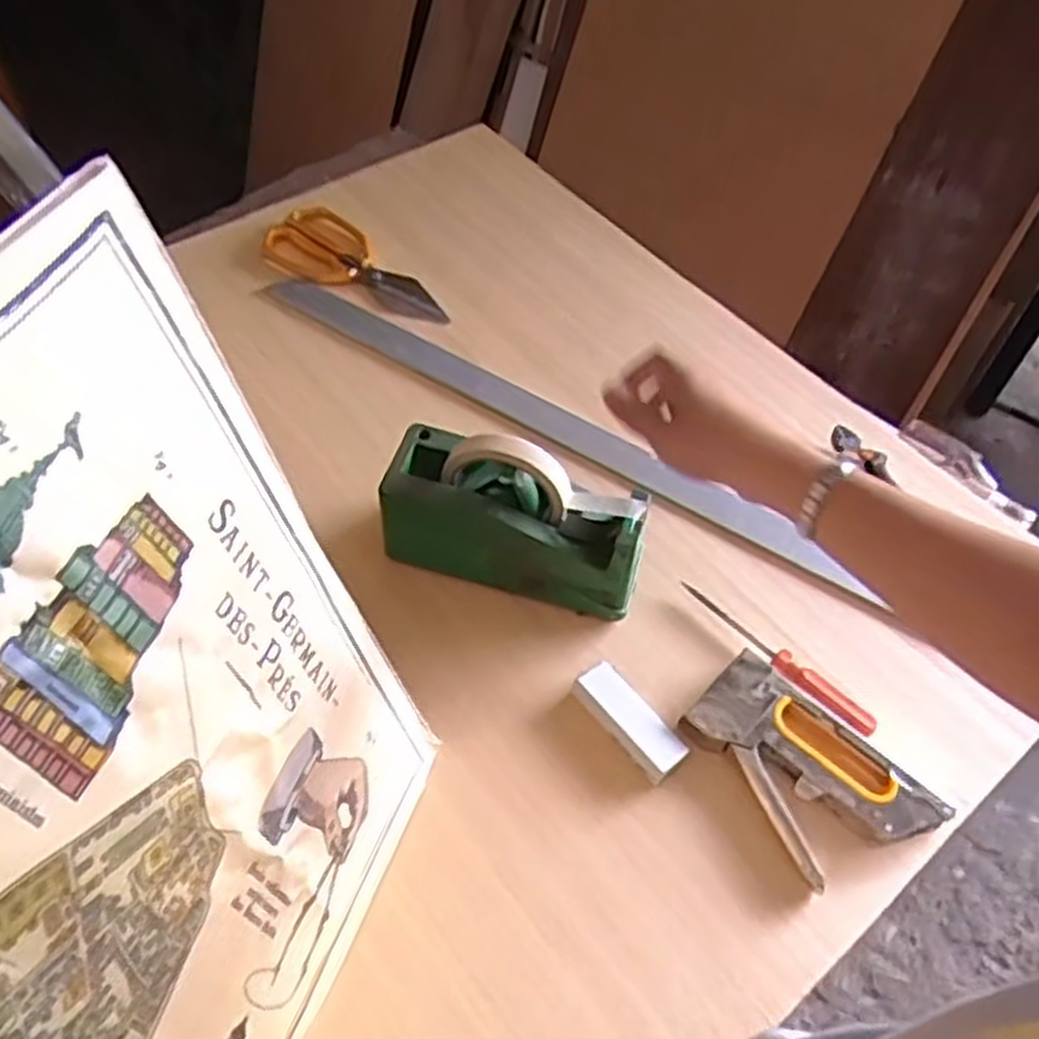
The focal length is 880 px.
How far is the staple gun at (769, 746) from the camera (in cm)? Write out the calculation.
Opposite edges: (729, 662), (923, 835)
Real size parallel to the image plane ≈ 18.4 cm
Apparent size = √((923 - 729)² + (835 - 662)²) = 260 px
Distance = focal length · real size / apparent size = 880 · 18.4 / 260 = 62.3 cm
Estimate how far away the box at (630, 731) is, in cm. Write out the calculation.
Opposite edges: (586, 670), (673, 770)
Real size parallel to the image plane ≈ 9.7 cm
Apparent size = √((673 - 586)² + (770 - 670)²) = 133 px
Distance = focal length · real size / apparent size = 880 · 9.7 / 133 = 64.2 cm
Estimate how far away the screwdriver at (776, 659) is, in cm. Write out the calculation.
Opposite edges: (682, 585), (875, 731)
Real size parallel to the image plane ≈ 18.5 cm
Apparent size = √((875 - 682)² + (731 - 585)²) = 242 px
Distance = focal length · real size / apparent size = 880 · 18.5 / 242 = 67.3 cm
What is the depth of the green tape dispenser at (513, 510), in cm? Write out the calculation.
Opposite edges: (380, 481), (641, 556)
Real size parallel to the image plane ≈ 21.0 cm
Apparent size = √((641 - 380)² + (556 - 481)²) = 272 px
Distance = focal length · real size / apparent size = 880 · 21.0 / 272 = 67.9 cm
